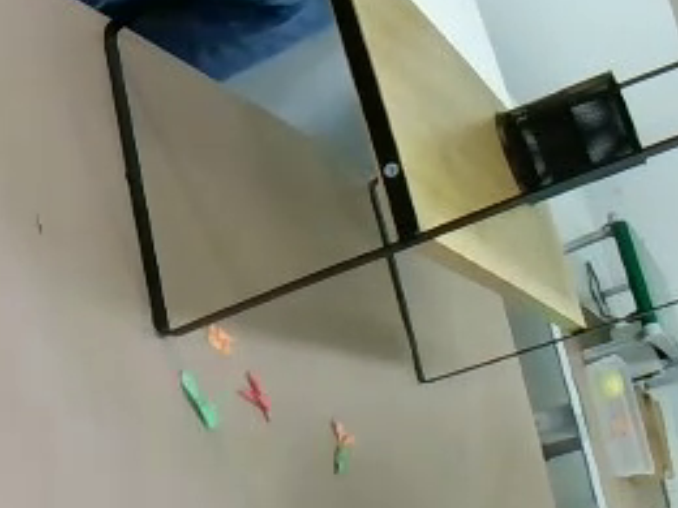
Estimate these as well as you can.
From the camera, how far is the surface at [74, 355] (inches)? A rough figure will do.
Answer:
18 inches
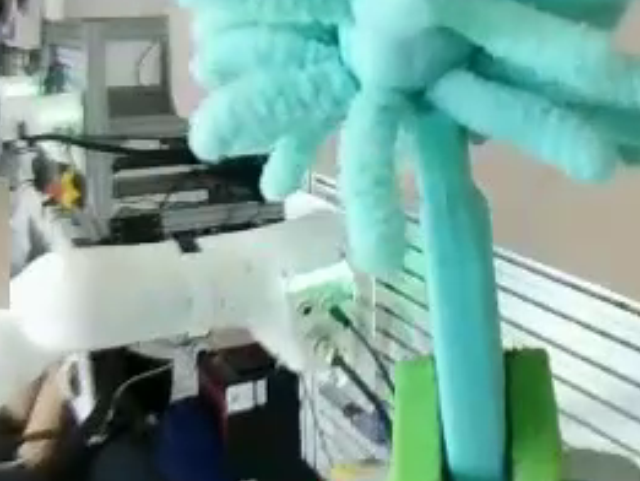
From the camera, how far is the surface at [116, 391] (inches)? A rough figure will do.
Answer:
107 inches
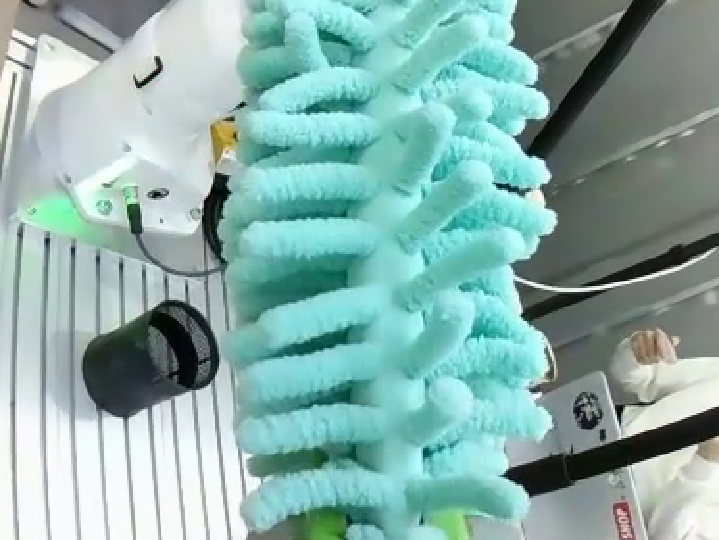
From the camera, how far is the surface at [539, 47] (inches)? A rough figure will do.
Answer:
113 inches
